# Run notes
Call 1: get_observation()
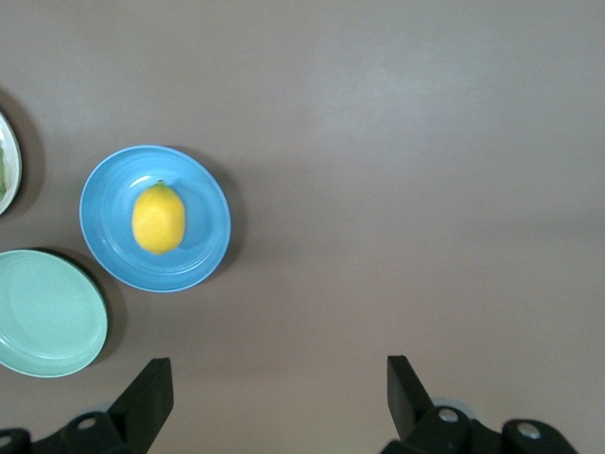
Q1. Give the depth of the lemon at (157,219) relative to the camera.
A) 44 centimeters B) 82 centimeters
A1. A

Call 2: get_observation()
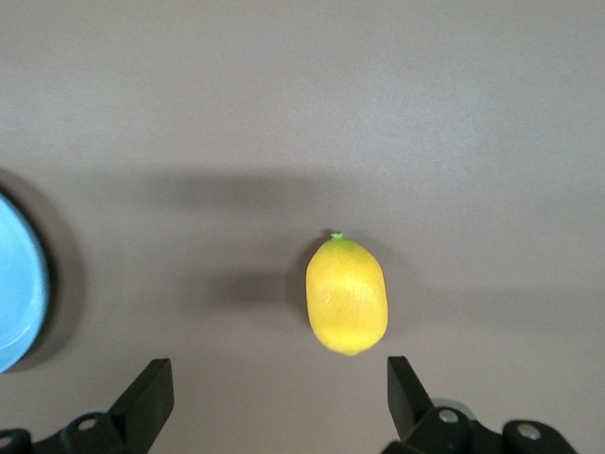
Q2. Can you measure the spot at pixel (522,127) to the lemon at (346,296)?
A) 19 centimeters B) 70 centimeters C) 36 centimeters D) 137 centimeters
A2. A

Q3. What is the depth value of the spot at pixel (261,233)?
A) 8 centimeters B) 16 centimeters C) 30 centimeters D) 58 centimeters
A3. C

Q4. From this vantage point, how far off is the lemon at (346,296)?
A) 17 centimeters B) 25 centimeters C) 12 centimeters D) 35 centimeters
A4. B

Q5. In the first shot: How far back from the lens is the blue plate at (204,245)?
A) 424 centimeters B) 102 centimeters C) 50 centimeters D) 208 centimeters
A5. C

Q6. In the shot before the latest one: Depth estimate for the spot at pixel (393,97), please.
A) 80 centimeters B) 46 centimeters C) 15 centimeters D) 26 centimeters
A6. B

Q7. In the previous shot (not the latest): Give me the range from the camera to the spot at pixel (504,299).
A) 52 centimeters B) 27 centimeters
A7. A

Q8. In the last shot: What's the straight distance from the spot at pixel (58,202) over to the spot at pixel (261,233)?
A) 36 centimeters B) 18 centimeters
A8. B

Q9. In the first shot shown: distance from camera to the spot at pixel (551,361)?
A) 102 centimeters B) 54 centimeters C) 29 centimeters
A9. B

